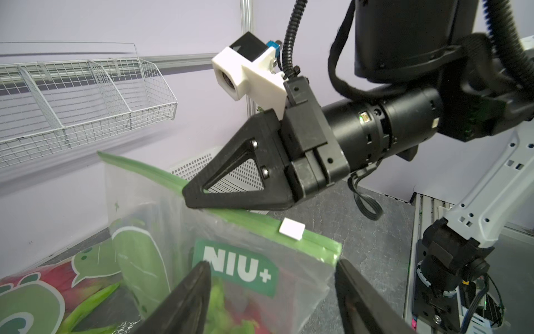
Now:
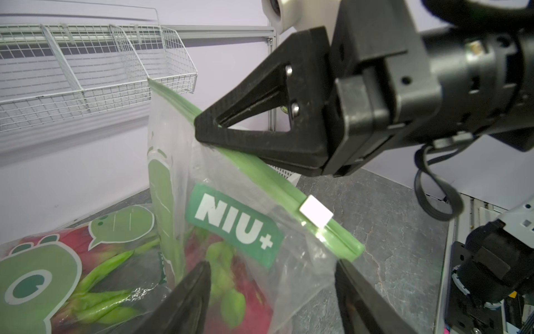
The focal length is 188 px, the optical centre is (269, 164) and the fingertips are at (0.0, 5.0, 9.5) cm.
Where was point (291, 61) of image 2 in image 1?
[255, 137]
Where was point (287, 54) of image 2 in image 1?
[251, 132]
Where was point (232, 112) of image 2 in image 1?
[214, 177]
